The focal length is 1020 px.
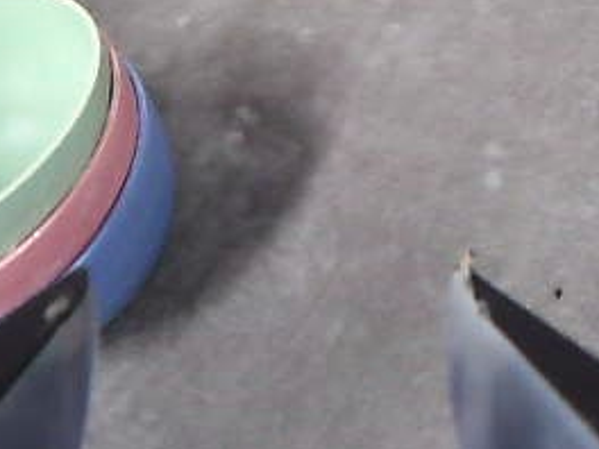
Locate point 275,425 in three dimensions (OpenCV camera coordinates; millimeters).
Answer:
(-9, 74, 393)

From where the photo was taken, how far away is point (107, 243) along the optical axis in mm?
387

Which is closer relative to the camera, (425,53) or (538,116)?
(538,116)

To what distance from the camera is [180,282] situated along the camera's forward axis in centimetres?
44.4

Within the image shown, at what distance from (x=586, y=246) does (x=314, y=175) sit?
4.74 inches

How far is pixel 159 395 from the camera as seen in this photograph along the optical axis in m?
0.420

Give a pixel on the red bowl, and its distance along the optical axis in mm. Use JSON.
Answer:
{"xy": [62, 239], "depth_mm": 366}

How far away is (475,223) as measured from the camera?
39.9cm

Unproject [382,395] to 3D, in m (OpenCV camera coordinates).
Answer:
(0.030, 0.061, 0.382)

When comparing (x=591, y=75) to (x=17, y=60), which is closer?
(x=591, y=75)

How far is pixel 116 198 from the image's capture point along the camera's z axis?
0.386 m

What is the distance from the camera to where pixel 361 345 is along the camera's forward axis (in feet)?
1.295

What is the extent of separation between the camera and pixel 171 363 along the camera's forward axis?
0.426m

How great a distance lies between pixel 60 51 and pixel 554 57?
213mm

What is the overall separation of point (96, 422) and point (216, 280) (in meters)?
0.075

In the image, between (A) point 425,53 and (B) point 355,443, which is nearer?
(B) point 355,443

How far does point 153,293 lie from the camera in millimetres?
448

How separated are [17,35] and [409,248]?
197 millimetres
